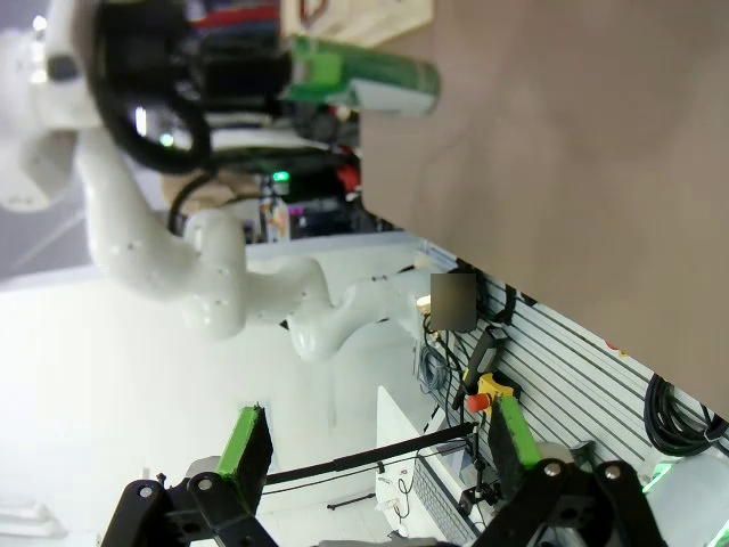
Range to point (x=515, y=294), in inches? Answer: 28.3 in
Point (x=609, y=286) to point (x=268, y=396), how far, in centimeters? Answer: 150.8 cm
